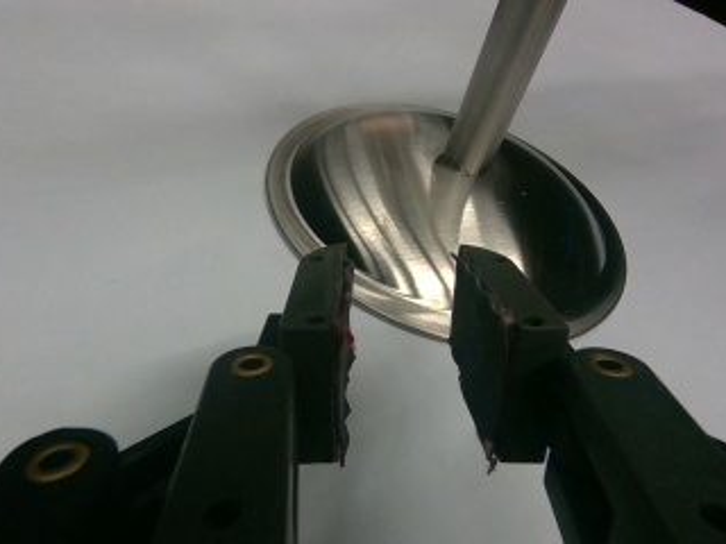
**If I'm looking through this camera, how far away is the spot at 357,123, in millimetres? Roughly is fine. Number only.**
226

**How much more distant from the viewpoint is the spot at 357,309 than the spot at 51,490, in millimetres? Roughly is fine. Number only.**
105

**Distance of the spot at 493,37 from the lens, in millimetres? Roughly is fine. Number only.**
157

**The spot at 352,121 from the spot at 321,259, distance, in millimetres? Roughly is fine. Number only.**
144

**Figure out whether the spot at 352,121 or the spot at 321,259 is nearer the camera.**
spot at 321,259

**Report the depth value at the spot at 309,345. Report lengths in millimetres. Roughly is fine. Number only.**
74

